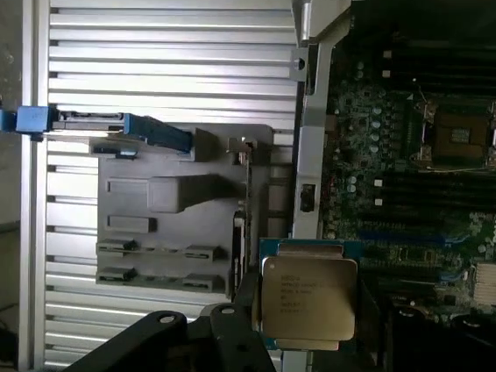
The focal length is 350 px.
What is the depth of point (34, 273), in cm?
46.2
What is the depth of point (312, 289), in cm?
13.6
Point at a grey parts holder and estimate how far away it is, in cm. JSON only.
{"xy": [172, 211], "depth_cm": 28.2}
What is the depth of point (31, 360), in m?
0.467
